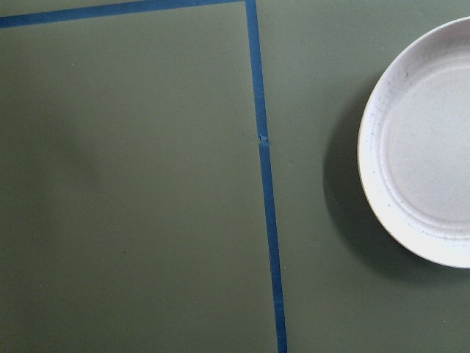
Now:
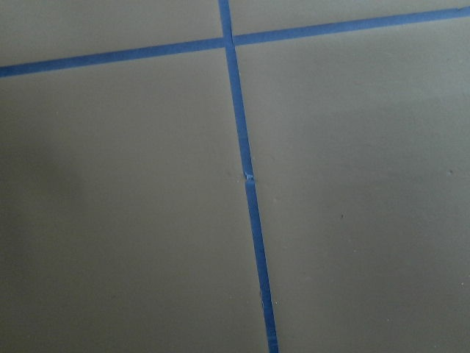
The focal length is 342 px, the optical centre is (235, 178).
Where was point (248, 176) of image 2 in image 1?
[263, 137]
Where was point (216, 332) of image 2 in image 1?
[222, 293]
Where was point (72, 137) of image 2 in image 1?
[86, 89]
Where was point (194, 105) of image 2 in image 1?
[210, 61]
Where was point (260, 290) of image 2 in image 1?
[269, 255]
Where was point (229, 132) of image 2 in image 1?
[245, 91]
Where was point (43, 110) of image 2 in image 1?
[58, 61]
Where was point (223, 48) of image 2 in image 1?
[243, 2]
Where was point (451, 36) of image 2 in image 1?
out of view
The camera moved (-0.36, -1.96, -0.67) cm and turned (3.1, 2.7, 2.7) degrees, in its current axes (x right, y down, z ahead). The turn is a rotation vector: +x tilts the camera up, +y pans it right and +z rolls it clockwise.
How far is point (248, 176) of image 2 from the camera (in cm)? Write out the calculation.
Same point in image 1: (263, 137)
Lens distortion: small
Without the rotation = (263, 137) rotated by (-3.1, -2.7, -2.7) degrees = (245, 155)
Shift in y = 155 - 176 = -21 px
Pixels from centre = 155 - 178 = -23 px
Depth = (focal length * move down - pixels from centre * move ahead) / shift = (342 * (-1.96) - (-23) * (-0.67)) / (-21) = (-670.32 - 15.41) / (-21) = -685.73 / (-21) = 32.7 cm
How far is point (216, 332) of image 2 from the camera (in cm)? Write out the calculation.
Same point in image 1: (222, 293)
Lens distortion: small
Without the rotation = (222, 293) rotated by (-3.1, -2.7, -2.7) degrees = (211, 315)
Shift in y = 315 - 332 = -17 px
Pixels from centre = 315 - 178 = 137 px
Depth = (focal length * move down - pixels from centre * move ahead) / shift = (342 * (-1.96) - 137 * (-0.67)) / (-17) = (-670.32 - (-91.79)) / (-17) = -578.53 / (-17) = 34.0 cm
